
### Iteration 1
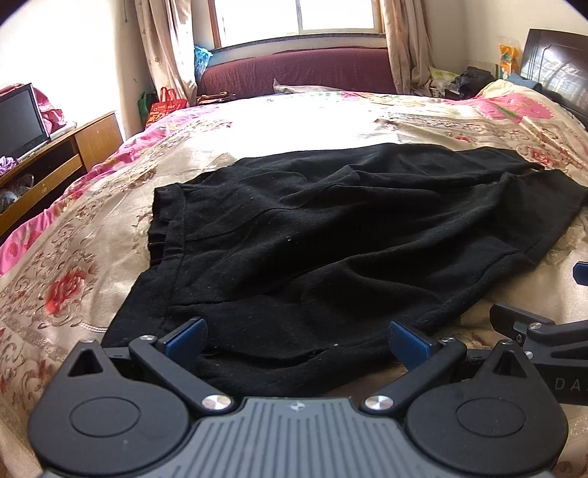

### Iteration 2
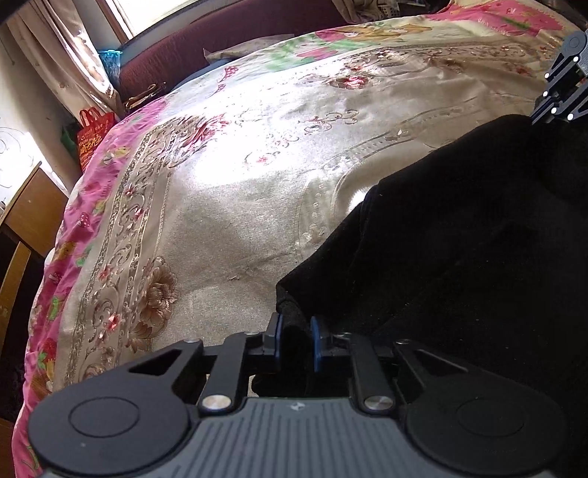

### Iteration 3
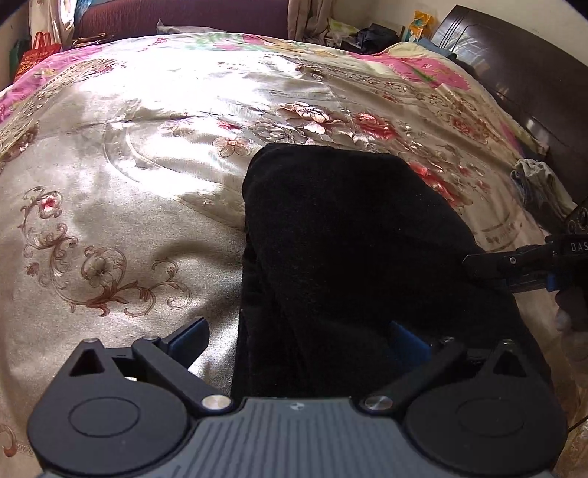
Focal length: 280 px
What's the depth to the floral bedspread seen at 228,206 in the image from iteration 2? 27.0 centimetres
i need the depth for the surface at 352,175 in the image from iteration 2 25.7 centimetres
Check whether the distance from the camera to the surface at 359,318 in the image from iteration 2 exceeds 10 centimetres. yep
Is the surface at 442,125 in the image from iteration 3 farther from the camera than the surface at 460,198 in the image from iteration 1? yep
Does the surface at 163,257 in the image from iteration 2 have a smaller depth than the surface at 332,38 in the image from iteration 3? yep
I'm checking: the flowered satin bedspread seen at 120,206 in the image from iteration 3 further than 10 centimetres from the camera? yep
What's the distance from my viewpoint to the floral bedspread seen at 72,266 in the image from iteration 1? 32.3 centimetres
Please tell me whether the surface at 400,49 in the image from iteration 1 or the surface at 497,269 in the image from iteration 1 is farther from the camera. the surface at 400,49 in the image from iteration 1
